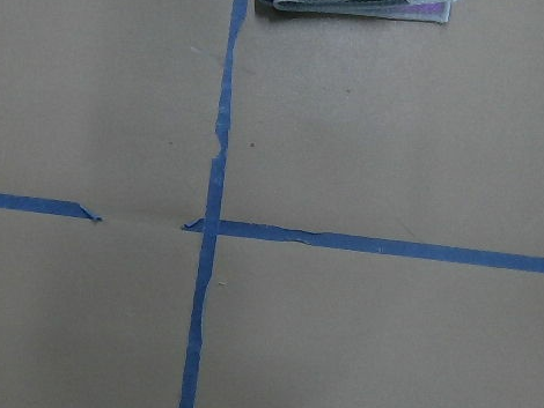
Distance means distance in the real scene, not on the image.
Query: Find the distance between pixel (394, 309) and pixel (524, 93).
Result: about 0.169 m
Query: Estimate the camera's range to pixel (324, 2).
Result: about 0.356 m
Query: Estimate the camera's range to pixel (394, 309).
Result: about 0.355 m
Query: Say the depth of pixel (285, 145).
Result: about 0.361 m
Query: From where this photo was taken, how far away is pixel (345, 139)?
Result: about 0.362 m
